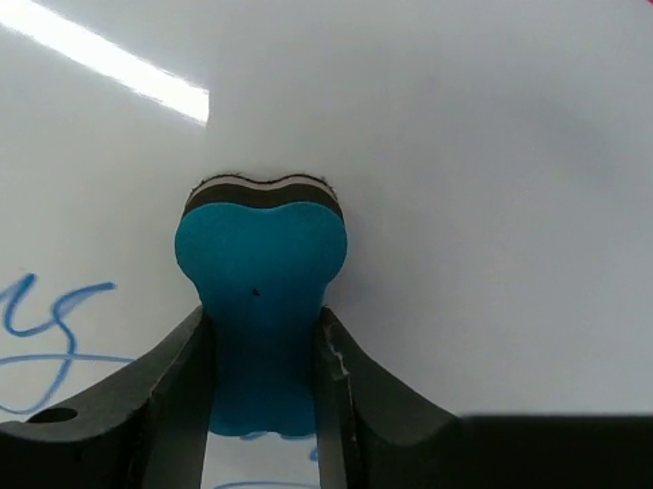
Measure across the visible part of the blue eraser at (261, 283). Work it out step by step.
Real size ≈ 6.6 cm
Edges: (261, 183), (261, 431)
Apparent size = 431 − 183 = 248 px
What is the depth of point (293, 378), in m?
0.133
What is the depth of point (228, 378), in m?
0.133
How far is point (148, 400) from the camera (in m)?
0.081
